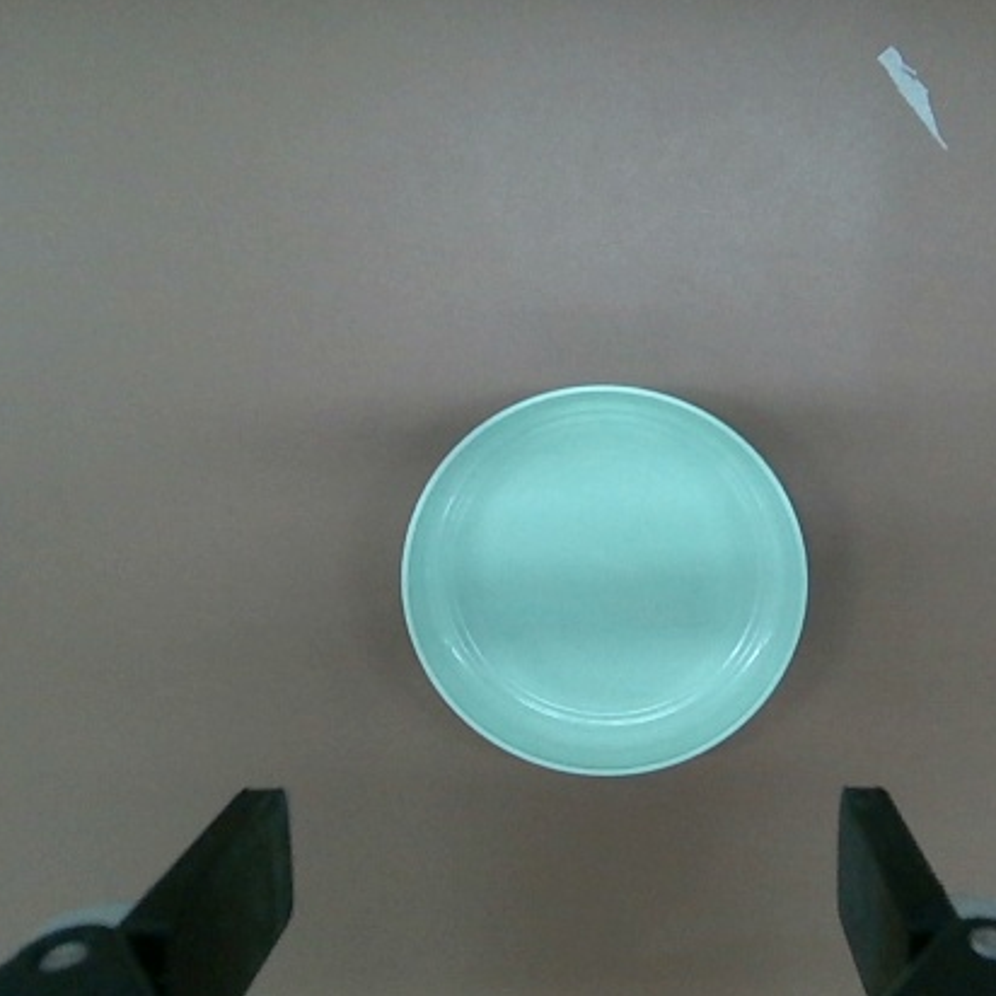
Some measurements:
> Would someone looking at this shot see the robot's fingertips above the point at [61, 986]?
yes
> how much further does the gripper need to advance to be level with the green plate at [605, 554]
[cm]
31.3
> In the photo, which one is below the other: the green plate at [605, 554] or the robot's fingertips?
the robot's fingertips
